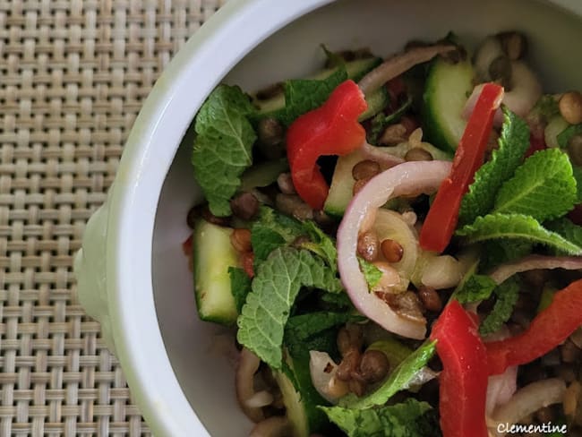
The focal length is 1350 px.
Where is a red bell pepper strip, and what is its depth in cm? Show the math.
Location: (460, 171)
Edge pixels: (428, 250), (496, 85)
Span in pixels = sqrt((496 - 428)^2 + (250 - 85)^2) = 178 px
Physical span ≈ 3.9 cm
Depth = focal length * physical span / span in pixels = 1350 * 3.9 / 178 = 29.6 cm
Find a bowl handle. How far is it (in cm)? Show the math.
Location: (95, 273)
Edge pixels: (107, 198), (113, 352)
Span in pixels = sqrt((113 - 107)^2 + (352 - 198)^2) = 154 px
Physical span ≈ 3.4 cm
Depth = focal length * physical span / span in pixels = 1350 * 3.4 / 154 = 29.8 cm
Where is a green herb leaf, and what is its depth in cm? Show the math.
Location: (222, 146)
Edge pixels: (215, 215), (228, 86)
Span in pixels = sqrt((228 - 215)^2 + (215 - 86)^2) = 130 px
Physical span ≈ 2.9 cm
Depth = focal length * physical span / span in pixels = 1350 * 2.9 / 130 = 30.1 cm
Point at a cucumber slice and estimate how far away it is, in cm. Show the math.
Location: (352, 74)
Edge pixels: (258, 108), (380, 58)
Span in pixels = sqrt((380 - 258)^2 + (108 - 58)^2) = 132 px
Physical span ≈ 3.1 cm
Depth = focal length * physical span / span in pixels = 1350 * 3.1 / 132 = 31.7 cm
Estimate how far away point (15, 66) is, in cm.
36.1
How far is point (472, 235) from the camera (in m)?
0.299
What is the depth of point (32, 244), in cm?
35.3
